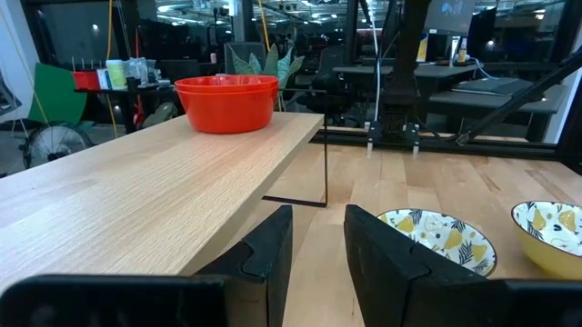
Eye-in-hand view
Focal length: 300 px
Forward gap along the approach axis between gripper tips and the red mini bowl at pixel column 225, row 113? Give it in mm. 225 mm
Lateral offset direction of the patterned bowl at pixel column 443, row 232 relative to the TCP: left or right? Right
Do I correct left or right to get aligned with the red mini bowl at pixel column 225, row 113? Left
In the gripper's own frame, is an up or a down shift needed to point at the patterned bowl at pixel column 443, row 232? Down
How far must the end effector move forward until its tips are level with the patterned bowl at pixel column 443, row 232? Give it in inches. 7.9 in
